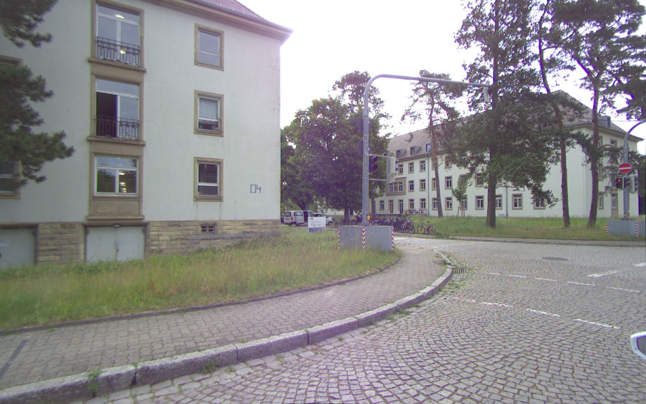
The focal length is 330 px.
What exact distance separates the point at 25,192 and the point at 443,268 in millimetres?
16872

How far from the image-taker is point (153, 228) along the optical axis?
16516 mm

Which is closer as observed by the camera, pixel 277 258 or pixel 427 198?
pixel 277 258

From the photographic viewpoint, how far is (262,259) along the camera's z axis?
8144 mm

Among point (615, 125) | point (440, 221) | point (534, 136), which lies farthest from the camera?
point (615, 125)

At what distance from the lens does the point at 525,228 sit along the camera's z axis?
868 inches

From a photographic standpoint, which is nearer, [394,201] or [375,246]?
[375,246]

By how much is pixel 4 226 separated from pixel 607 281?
20.8m

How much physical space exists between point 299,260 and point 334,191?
28.9 meters

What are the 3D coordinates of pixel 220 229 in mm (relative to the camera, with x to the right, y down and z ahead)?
(-5747, 1328, 18223)

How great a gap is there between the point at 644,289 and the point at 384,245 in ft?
21.4

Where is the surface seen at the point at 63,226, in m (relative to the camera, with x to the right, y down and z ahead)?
(-11.62, 0.93, 14.69)

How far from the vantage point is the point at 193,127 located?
17.5 meters

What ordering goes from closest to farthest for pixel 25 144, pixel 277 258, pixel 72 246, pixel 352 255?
pixel 277 258
pixel 352 255
pixel 25 144
pixel 72 246

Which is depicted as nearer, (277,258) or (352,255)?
(277,258)

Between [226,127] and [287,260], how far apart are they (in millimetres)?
12149

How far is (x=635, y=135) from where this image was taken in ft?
159

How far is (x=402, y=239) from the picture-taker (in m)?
18.2

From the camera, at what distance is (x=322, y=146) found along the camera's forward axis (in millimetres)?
35400

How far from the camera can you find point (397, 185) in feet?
225

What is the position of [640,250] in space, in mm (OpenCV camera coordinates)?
(11636, 1643, 12229)

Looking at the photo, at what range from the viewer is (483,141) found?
2164 cm

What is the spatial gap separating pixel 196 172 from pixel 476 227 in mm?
18840
